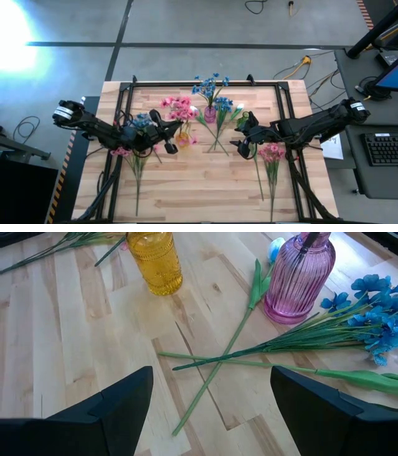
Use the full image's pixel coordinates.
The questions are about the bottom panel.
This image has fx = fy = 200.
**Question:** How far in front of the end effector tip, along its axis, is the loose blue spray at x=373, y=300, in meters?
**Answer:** about 0.164 meters

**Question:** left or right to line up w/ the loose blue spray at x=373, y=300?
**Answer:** right

